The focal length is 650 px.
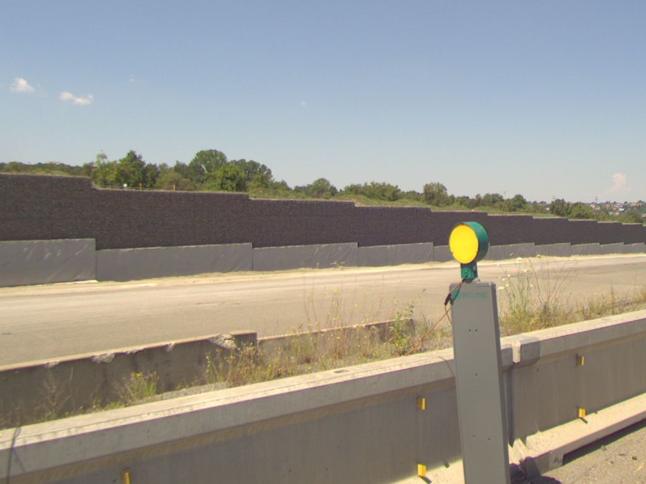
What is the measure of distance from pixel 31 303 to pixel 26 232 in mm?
9944

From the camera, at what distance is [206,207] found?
39.1 meters

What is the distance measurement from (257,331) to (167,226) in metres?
22.4

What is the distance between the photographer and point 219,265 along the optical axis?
39.5 m

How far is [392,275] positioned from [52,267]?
57.3 ft

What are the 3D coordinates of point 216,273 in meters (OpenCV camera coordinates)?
(-5.60, 1.58, 35.80)

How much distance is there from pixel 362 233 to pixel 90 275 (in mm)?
21026

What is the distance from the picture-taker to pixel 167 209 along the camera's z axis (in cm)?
3741

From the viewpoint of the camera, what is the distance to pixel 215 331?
16438 mm

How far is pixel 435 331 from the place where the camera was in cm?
1614

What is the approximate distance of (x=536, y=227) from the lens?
2778 inches

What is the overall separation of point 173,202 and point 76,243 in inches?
232

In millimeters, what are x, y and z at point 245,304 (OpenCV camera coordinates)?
(-2537, 2003, 22291)

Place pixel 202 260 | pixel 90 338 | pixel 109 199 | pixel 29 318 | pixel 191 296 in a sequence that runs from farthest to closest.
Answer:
pixel 202 260
pixel 109 199
pixel 191 296
pixel 29 318
pixel 90 338

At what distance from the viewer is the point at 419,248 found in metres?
54.0

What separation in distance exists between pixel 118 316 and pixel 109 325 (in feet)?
5.70

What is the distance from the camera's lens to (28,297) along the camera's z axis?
25.5 metres

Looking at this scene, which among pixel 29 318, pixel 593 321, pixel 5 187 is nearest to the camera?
pixel 593 321

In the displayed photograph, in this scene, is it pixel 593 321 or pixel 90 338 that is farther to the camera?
pixel 90 338

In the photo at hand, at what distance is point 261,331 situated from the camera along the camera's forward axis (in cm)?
1637

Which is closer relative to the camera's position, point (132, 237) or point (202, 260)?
point (132, 237)

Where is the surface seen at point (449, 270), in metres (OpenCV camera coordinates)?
(8.27, 1.79, 41.56)

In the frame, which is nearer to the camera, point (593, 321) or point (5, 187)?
point (593, 321)
